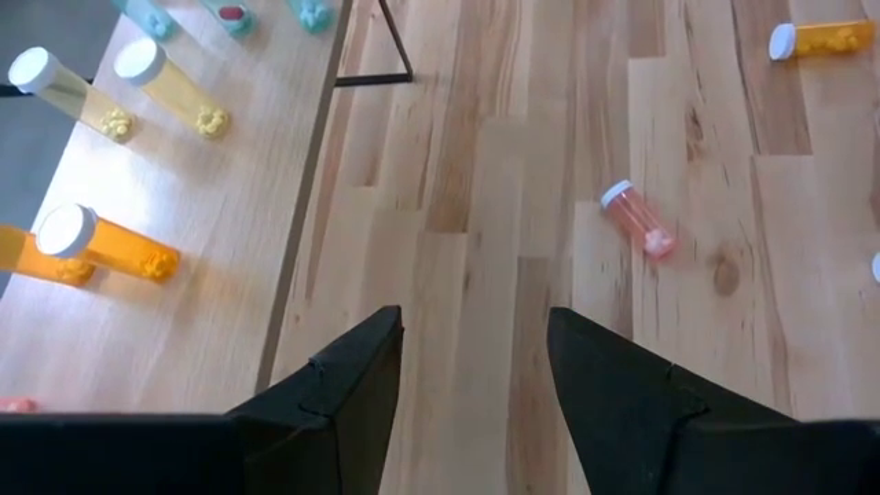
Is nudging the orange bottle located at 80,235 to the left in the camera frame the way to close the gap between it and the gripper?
No.

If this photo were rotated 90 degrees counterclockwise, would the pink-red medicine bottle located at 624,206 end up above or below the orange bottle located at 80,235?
Above.

